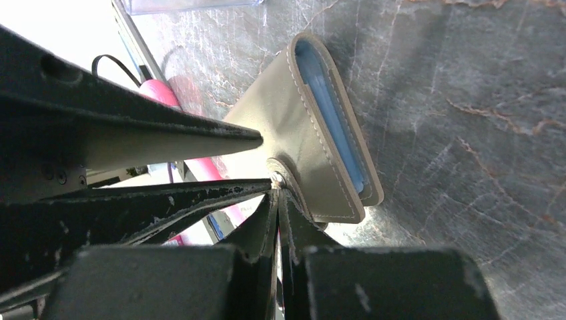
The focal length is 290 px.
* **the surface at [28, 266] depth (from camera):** 0.06 m.
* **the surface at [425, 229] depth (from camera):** 0.10 m.
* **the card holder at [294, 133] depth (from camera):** 0.12 m.
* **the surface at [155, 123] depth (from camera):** 0.10 m.
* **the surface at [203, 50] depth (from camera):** 0.23 m.
